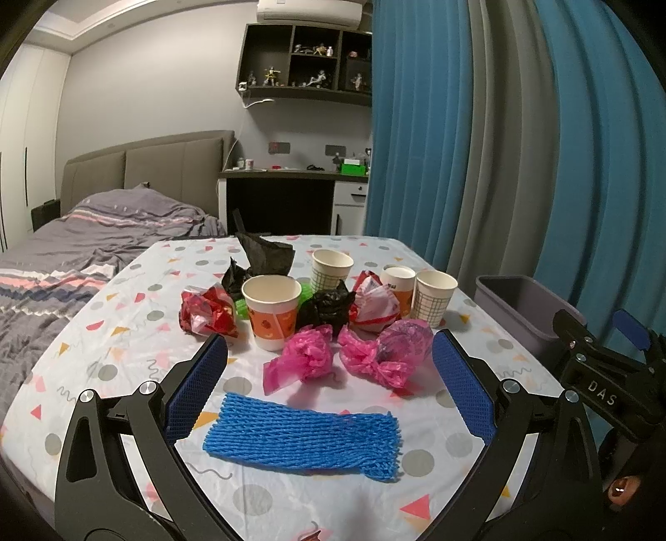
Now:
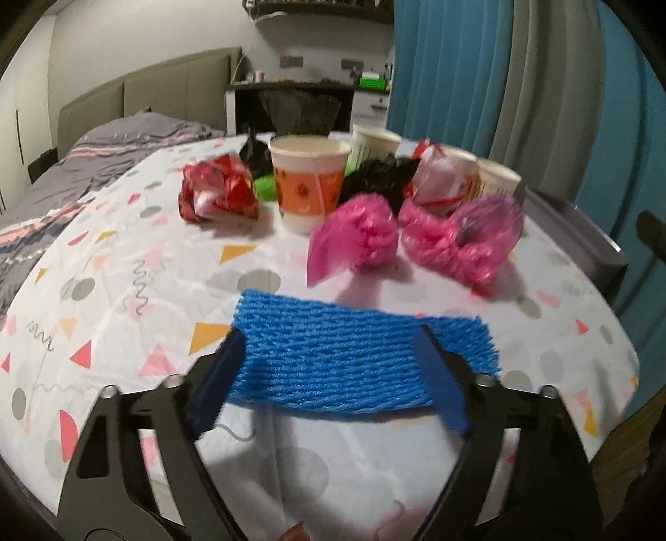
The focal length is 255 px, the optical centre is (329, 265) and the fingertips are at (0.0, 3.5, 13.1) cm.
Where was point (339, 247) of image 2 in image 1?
[286, 370]
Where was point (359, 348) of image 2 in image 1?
[295, 432]
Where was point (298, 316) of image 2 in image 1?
[260, 411]
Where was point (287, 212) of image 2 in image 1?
[257, 335]
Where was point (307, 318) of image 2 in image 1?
[265, 413]
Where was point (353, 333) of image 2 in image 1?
[292, 424]
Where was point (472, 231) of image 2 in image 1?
[385, 353]
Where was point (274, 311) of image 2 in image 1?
[245, 407]
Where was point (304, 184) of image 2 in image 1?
[266, 320]
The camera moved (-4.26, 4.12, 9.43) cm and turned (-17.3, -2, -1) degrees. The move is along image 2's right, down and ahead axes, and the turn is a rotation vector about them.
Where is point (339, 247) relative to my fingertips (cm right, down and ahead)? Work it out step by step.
In image 1: (286, 370)
Lens distortion: too large to triangulate
Depth ≈ 16.8 cm
Right of the camera = (x − centre x) × depth ÷ focal length = (339 − 329) × 16.8 ÷ 255 = 0.7 cm
Down from the camera = (y − centre y) × depth ÷ focal length = (247 − 265) × 16.8 ÷ 255 = -1.2 cm
From the fingertips = (right, down, depth) − fingertips = (0.7, -1.2, 16.8) − (0.0, 3.5, 13.1) = (0.7, -4.7, 3.7) cm
Between the fingers? no
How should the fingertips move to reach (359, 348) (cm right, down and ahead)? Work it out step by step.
In image 1: (295, 432)
Lens distortion: too large to triangulate
Depth ≈ 13.5 cm
Right of the camera ≈ 1.6 cm
Down from the camera ≈ 4.6 cm
From the fingertips = (right, down, depth) − fingertips = (1.6, 4.6, 13.5) − (0.0, 3.5, 13.1) = (1.6, 1.1, 0.4) cm
Between the fingers? maybe
